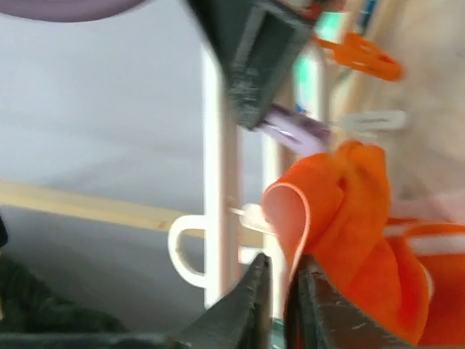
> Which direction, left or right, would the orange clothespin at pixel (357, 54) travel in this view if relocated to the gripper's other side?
Left
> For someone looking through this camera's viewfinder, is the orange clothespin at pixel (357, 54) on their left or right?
Right
